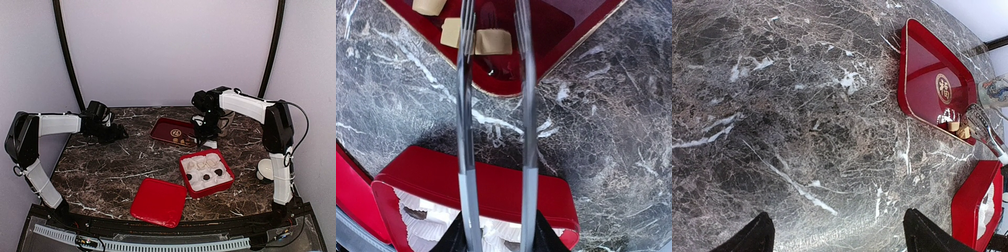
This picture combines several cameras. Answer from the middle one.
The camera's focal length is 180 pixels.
Query: Find the depth of the red box located at (494, 189). (in centimeters)
Result: Roughly 13.7 cm.
Query: Do you think the dark red tray located at (556, 31) or the surface at (627, 196) is closer to the camera?
Result: The dark red tray located at (556, 31), by the look of it.
Query: What's the camera's distance to the surface at (491, 104), in centimeters?
Result: It's about 14.5 cm away.
Query: Tell me: the surface at (407, 109) or the surface at (398, 178), which is nearer the camera?
Result: Looks like the surface at (398, 178).
Query: How far away from the viewer does the surface at (578, 123) sit, in centimeters?
Result: I'd say 14.1 cm.
Query: camera to the surface at (496, 179) distance pls
(in centimeters)
Result: The camera is 14.9 cm from the surface at (496, 179).
